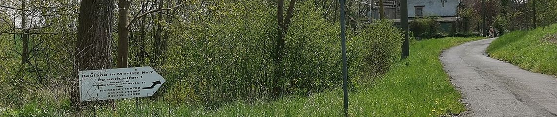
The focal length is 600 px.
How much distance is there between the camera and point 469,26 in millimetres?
60646

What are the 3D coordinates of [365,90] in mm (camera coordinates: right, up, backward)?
(1726, -634, -11863)

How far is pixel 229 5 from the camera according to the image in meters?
14.4

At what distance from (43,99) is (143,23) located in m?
7.47

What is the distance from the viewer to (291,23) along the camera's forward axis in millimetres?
13039

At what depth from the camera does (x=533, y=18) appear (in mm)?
39473

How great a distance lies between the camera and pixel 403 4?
23452mm

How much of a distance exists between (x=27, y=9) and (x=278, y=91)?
6520mm

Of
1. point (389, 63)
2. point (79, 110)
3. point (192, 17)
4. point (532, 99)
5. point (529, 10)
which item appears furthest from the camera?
point (529, 10)

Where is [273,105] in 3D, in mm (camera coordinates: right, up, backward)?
(-65, -676, -8702)

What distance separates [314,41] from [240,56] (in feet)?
8.96

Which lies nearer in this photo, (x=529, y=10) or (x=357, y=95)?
(x=357, y=95)

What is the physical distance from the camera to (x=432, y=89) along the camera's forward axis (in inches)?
442

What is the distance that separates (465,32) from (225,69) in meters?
52.0

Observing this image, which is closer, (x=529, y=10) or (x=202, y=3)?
(x=202, y=3)

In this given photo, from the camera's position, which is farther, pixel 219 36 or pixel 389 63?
pixel 389 63

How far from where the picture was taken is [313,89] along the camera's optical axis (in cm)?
1308

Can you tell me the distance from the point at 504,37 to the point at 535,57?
1289 centimetres

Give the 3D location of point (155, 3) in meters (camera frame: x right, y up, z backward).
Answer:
(-3.34, 1.50, -16.36)

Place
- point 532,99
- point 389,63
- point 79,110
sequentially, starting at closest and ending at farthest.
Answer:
1. point 79,110
2. point 532,99
3. point 389,63

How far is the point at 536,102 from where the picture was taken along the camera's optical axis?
9432 millimetres

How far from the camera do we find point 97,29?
30.8 ft

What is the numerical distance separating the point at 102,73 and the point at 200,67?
311 centimetres
